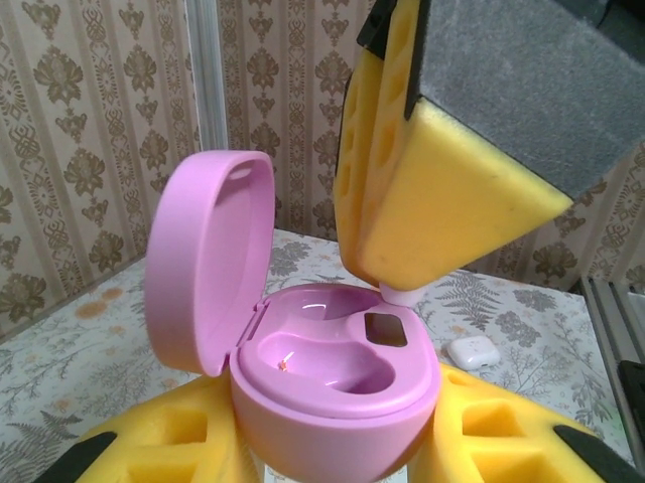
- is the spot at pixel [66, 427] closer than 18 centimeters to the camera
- No
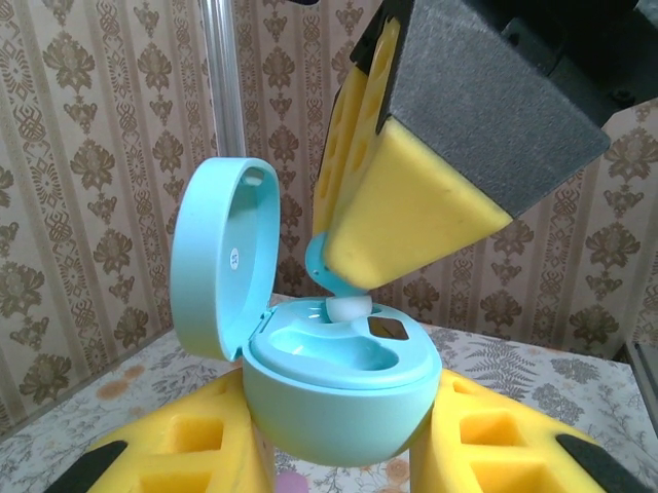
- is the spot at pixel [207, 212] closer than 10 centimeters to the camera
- Yes
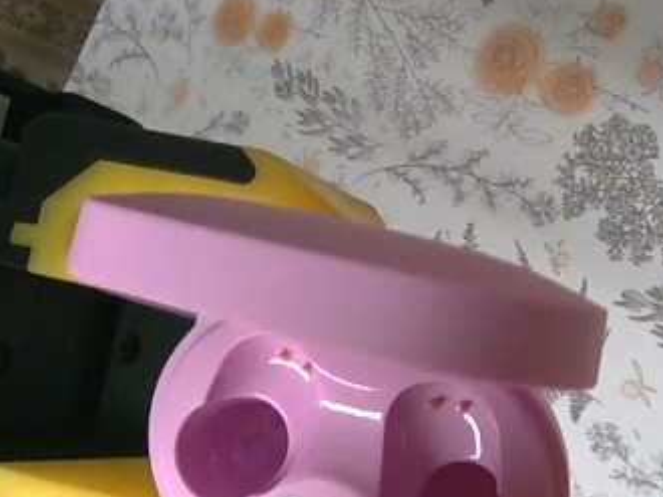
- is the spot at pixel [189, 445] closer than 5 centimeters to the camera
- No
